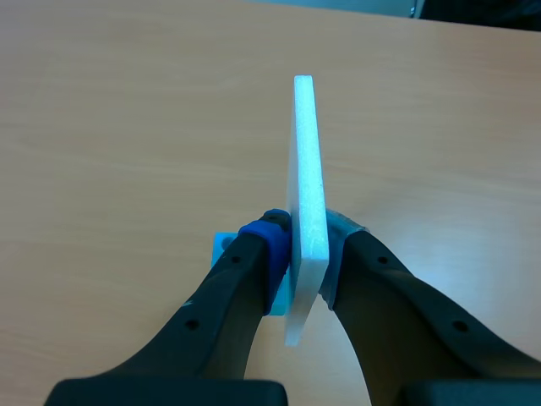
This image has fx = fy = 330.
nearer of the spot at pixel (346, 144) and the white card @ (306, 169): the white card @ (306, 169)
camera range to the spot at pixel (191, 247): 19.0 centimeters
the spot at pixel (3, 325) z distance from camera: 16.1 centimeters
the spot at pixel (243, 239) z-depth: 10.0 centimeters
